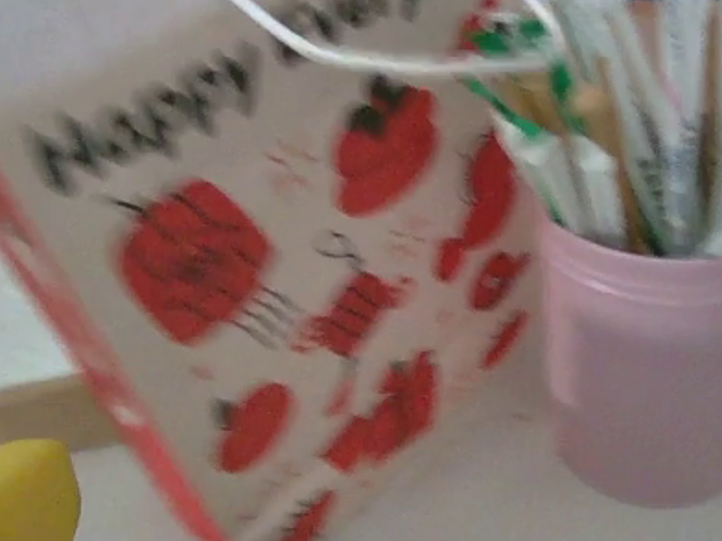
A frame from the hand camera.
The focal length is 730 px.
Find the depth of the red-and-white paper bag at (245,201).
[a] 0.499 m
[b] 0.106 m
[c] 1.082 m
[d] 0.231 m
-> [d]
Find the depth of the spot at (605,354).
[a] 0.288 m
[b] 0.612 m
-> [a]
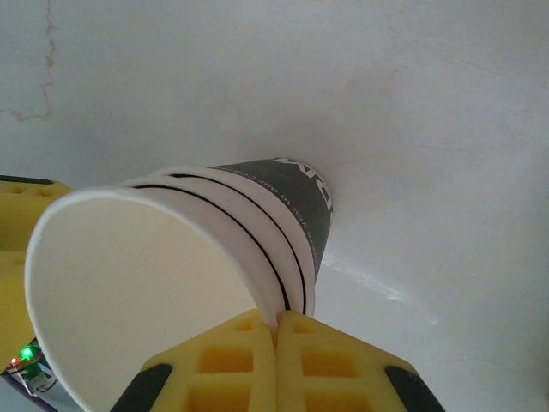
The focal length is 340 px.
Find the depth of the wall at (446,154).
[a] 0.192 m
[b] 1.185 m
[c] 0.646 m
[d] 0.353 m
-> [a]
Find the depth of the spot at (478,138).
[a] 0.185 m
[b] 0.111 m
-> [a]
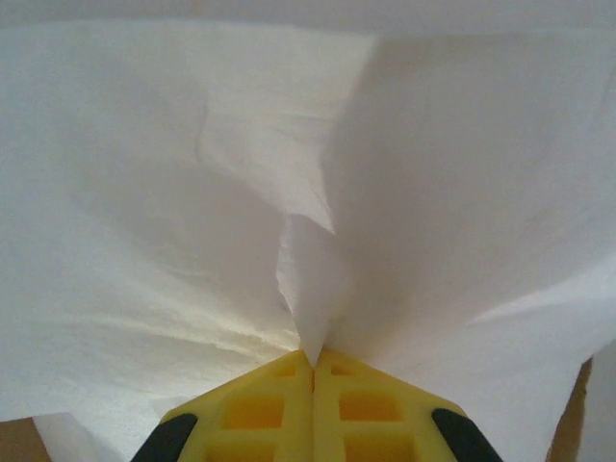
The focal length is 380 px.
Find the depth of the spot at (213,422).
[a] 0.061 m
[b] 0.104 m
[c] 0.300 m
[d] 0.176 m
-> [a]
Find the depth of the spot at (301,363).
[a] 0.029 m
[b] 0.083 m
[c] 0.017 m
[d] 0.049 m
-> [b]
